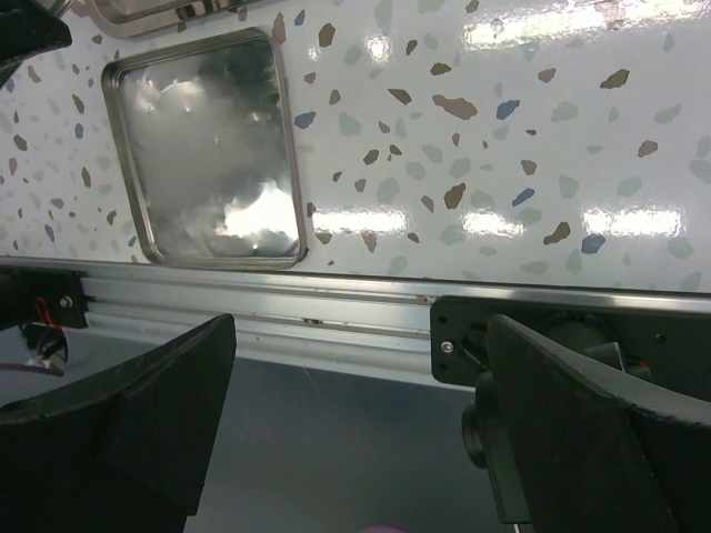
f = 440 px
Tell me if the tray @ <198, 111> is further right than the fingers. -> nope
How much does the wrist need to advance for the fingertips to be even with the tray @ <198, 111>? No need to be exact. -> about 26 cm
